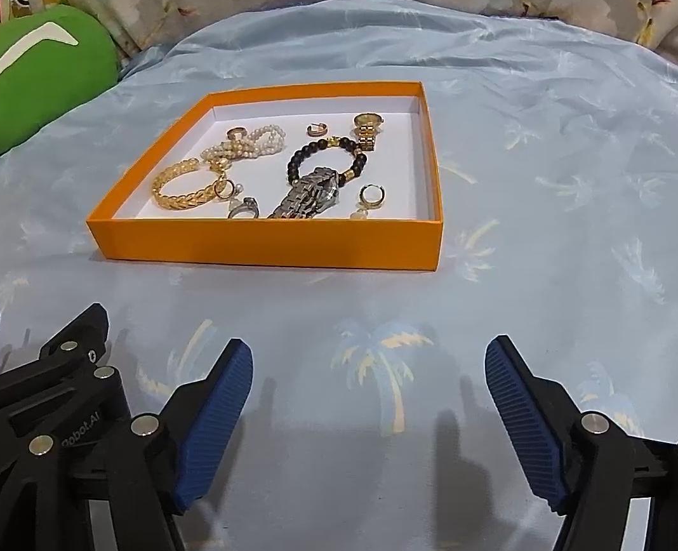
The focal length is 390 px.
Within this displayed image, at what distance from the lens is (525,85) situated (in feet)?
1.202

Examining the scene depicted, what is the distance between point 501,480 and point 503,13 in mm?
639

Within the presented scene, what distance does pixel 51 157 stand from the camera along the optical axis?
14.80 inches

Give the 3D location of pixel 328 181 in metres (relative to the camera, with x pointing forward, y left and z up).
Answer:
(0.239, 0.007, 0.058)

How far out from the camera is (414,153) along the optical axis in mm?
282

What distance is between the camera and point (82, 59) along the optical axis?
0.486 m

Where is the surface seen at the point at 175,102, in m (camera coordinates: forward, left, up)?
(0.431, 0.210, 0.212)

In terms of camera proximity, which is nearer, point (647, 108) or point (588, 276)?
point (588, 276)

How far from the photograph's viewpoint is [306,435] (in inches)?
5.58

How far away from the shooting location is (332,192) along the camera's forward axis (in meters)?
0.239

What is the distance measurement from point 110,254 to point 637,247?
12.85 inches

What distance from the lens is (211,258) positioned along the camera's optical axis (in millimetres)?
209

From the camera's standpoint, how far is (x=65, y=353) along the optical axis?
105mm

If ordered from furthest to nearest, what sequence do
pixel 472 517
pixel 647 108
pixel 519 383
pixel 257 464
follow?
pixel 647 108, pixel 257 464, pixel 472 517, pixel 519 383

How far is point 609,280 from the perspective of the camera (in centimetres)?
17.4

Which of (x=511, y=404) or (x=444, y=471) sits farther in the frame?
(x=444, y=471)

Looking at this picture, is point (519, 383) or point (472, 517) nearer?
point (519, 383)

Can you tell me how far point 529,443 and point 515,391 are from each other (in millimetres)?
15

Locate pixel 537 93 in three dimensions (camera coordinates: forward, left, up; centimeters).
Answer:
(34.6, -20.9, 19.1)

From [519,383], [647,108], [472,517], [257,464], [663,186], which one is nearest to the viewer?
[519,383]

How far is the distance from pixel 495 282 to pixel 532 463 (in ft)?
0.404

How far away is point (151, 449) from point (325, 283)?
13.6 centimetres

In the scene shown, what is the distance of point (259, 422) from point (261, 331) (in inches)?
1.79
